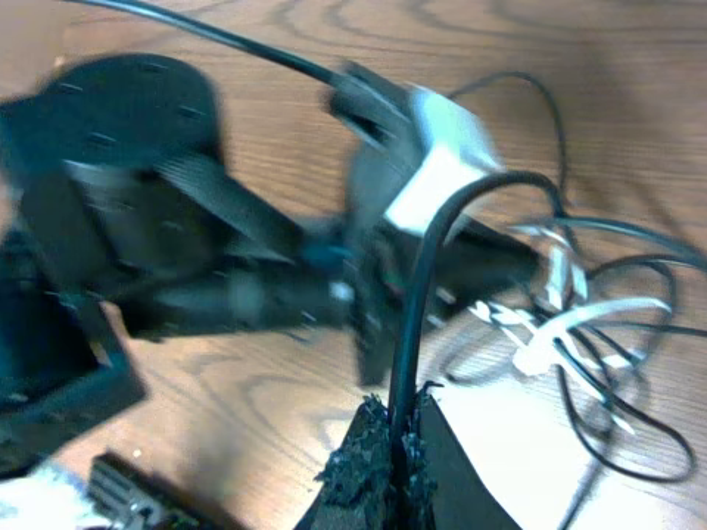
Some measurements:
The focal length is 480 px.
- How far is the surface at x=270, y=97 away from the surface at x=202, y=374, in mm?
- 366 millimetres
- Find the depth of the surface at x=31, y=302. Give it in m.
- 0.191 metres
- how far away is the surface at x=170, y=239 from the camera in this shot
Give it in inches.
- 6.8 inches
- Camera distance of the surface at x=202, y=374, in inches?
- 24.9 inches
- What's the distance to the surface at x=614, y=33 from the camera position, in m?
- 0.403 metres
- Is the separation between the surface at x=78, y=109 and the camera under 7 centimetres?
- no
